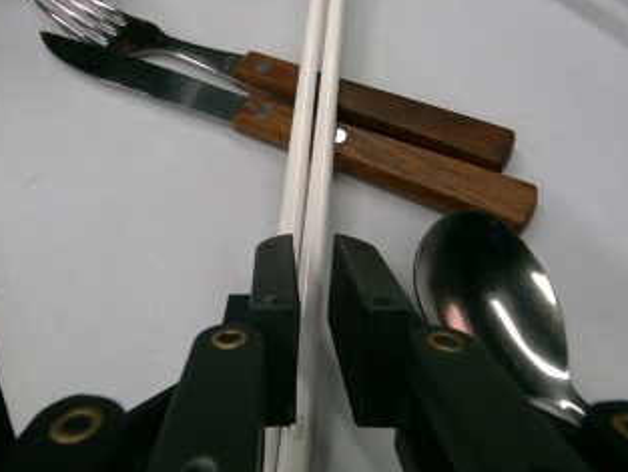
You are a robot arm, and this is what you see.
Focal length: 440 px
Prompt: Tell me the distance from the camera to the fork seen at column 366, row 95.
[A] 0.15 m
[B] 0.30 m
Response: A

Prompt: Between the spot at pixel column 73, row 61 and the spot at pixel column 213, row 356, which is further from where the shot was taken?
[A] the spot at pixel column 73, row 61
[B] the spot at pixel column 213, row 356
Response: A

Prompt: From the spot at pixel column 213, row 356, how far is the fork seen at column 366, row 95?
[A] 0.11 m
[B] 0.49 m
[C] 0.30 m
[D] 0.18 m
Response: A

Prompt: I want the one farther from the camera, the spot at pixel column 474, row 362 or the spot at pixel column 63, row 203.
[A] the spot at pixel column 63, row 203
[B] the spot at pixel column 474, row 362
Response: A

